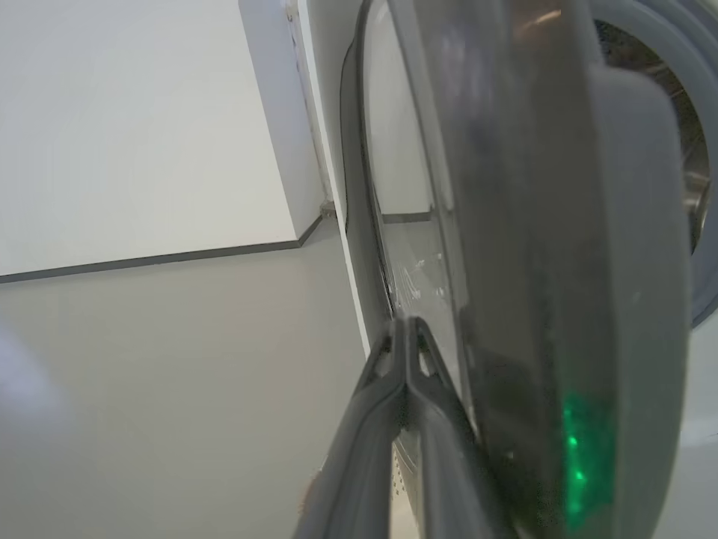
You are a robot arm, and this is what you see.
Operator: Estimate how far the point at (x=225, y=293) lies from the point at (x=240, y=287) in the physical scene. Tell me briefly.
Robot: The estimated distance from the point at (x=225, y=293) to the point at (x=240, y=287) is 6cm.
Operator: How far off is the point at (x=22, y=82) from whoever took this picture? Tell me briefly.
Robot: Looking through the camera, the point at (x=22, y=82) is about 134cm away.
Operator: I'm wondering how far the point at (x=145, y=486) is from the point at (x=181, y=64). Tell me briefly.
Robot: The straight-line distance between the point at (x=181, y=64) and the point at (x=145, y=486) is 139cm.
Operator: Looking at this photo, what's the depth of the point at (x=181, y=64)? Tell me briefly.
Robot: The point at (x=181, y=64) lies at roughly 138cm from the camera.
